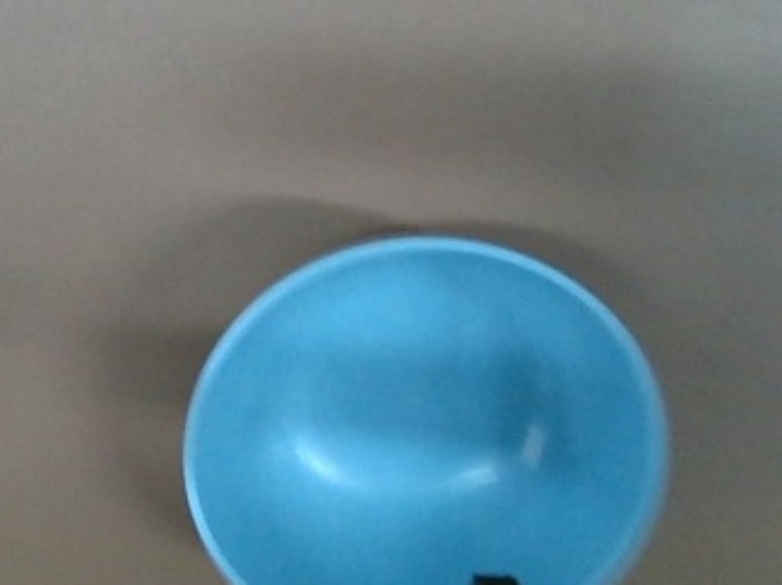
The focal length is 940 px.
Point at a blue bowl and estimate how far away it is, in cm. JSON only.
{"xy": [424, 415], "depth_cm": 31.0}
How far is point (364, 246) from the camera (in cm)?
27.5
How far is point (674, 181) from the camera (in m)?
0.290
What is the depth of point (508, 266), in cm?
27.6
